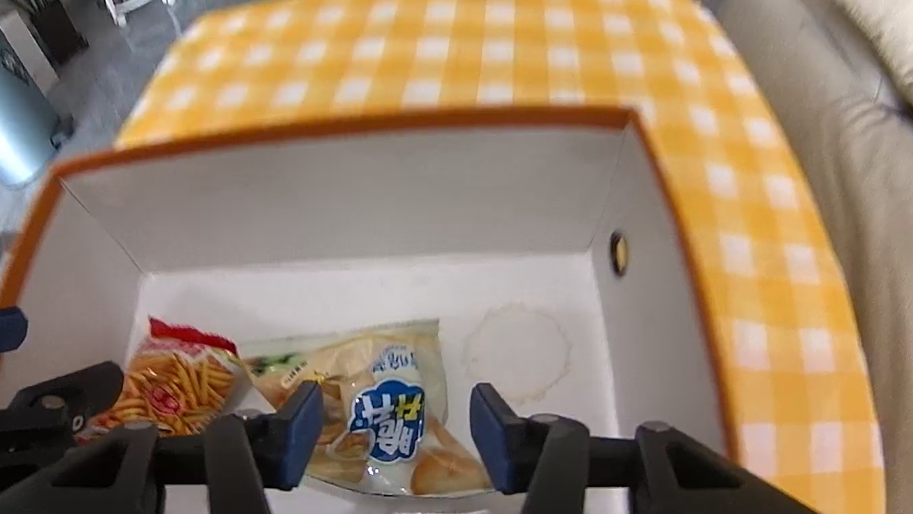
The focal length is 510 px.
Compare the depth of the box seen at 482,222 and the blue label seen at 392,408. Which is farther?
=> That's the box.
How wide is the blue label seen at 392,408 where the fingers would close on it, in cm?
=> 2.8 cm wide.
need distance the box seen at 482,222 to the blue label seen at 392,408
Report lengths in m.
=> 0.110 m
